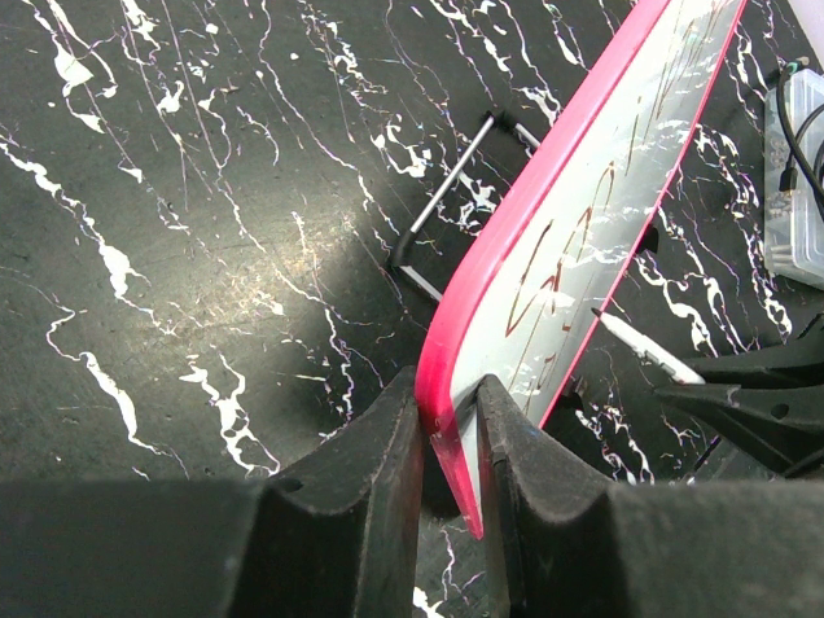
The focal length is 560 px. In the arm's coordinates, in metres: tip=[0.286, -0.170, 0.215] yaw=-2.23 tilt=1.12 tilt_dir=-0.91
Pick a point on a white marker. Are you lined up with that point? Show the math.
White marker: pixel (691, 375)
Spot straight below the gripper: (295, 399)
Error right in the image ≈ 0.194 m
Error up in the image ≈ 0.014 m
Image right, in the arm's axes = (cos(yaw), sin(yaw)) = (cos(-2.23), sin(-2.23)) = (-0.612, -0.790)
Image up, in the arm's axes = (-sin(yaw), cos(yaw)) = (0.790, -0.612)
Move = error right × image right + error up × image up = 0.194 × (-0.612, -0.790) + 0.014 × (0.790, -0.612) = (-0.108, -0.162) m
Target = tip + move = (0.286, -0.170) + (-0.108, -0.162) = (0.178, -0.332) m
Length of the move = √((-0.108)² + (-0.162)²) = 0.195 m
Lined up (within 0.02 m)? 0.195 ≥ 0.02, so no
